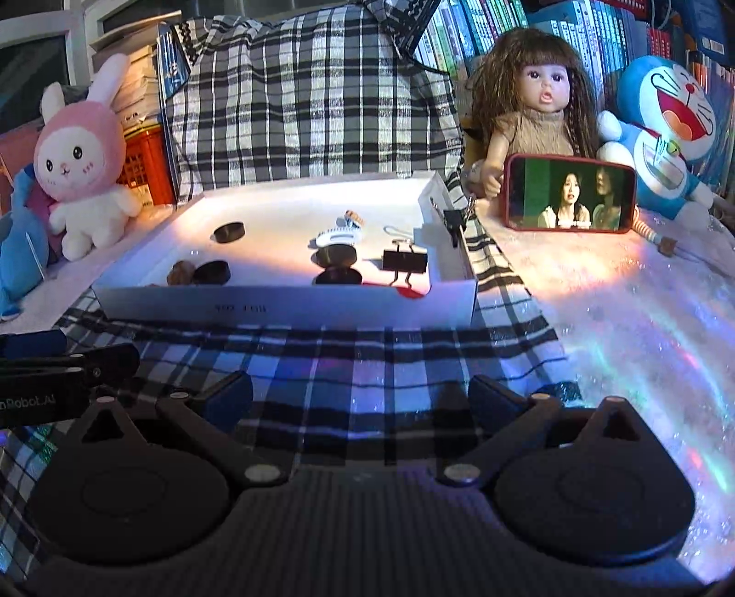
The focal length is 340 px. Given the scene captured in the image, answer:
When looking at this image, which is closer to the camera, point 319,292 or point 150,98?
point 319,292

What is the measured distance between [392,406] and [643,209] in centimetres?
42.0

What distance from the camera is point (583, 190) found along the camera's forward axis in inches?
11.44

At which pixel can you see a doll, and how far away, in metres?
[528, 105], 0.311 metres

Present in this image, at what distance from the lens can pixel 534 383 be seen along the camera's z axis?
0.159 metres

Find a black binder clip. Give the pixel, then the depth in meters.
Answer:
(404, 261), 0.256 meters

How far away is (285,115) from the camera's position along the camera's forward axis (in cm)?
38.9

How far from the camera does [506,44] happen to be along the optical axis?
279 millimetres

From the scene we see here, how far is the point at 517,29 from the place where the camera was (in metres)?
0.276

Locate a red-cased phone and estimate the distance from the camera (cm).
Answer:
[570,196], 29.6 cm

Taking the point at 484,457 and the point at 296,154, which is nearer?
the point at 484,457

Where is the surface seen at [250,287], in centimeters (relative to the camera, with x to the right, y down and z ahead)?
(-7.0, -0.3, 20.5)

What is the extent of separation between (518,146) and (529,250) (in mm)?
148

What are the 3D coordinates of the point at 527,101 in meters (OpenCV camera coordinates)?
(0.183, -0.212, 0.307)

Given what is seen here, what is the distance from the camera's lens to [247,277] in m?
0.273

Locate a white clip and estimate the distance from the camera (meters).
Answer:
(338,234), 0.295 meters

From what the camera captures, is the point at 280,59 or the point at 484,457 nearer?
the point at 484,457

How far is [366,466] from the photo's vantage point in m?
0.139

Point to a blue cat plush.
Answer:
(665, 123)

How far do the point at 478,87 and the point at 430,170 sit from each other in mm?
123

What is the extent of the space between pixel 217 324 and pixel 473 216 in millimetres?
262

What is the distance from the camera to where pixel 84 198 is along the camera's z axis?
364mm

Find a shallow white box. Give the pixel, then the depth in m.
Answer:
[285, 305], 0.207 m
